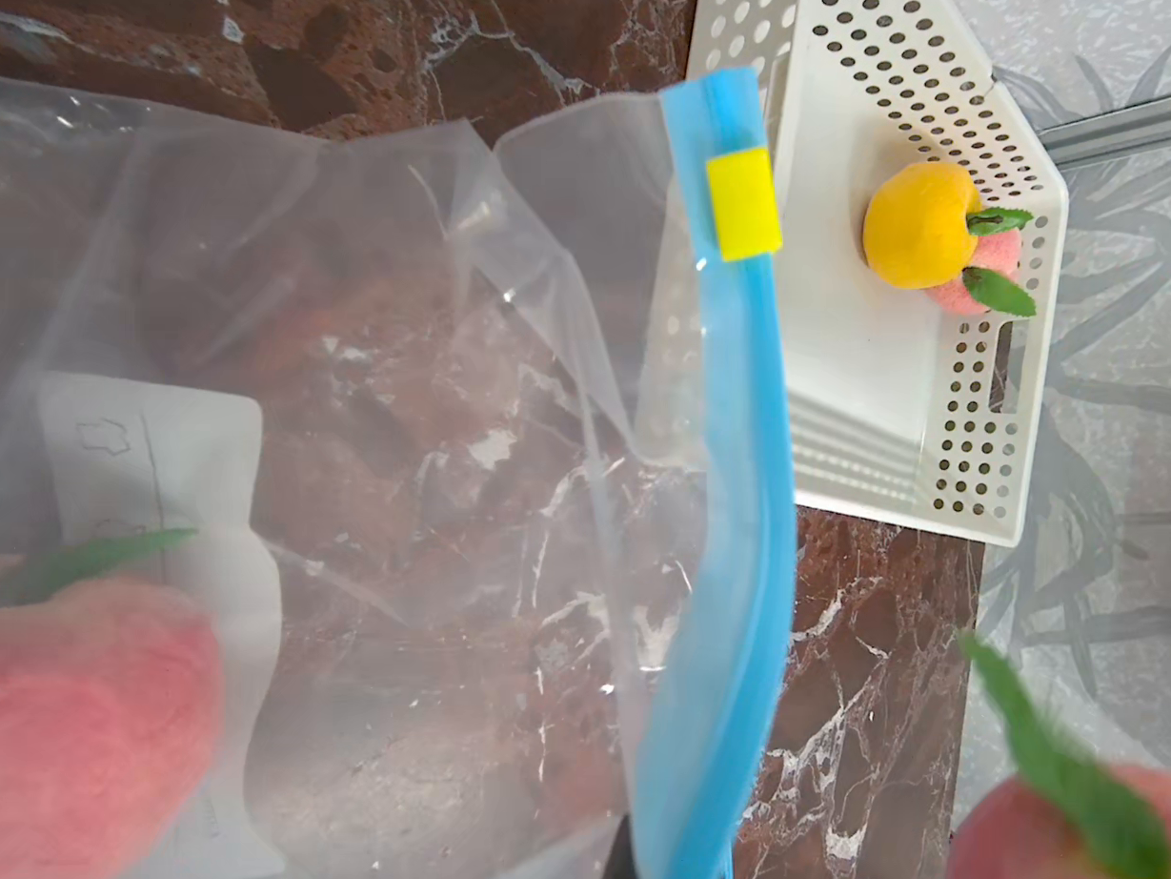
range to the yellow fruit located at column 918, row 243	40.7cm
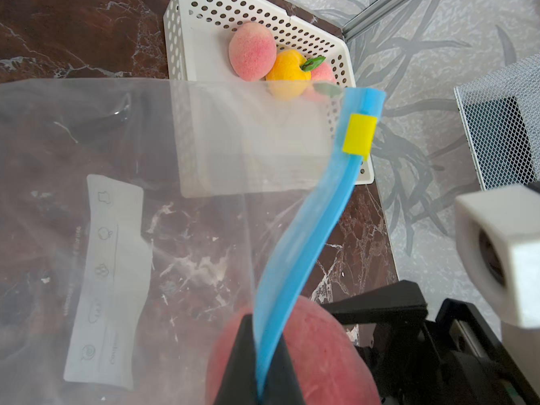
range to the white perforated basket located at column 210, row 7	37.1cm
